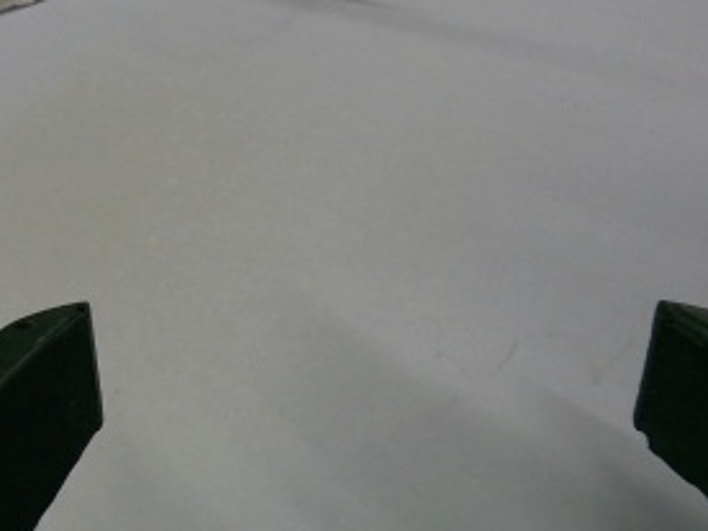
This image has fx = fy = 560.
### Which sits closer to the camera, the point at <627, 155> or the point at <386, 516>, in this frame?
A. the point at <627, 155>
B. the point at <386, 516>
B

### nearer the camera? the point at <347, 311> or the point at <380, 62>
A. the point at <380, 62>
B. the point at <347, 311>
B

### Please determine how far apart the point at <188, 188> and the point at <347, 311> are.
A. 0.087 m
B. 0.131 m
A

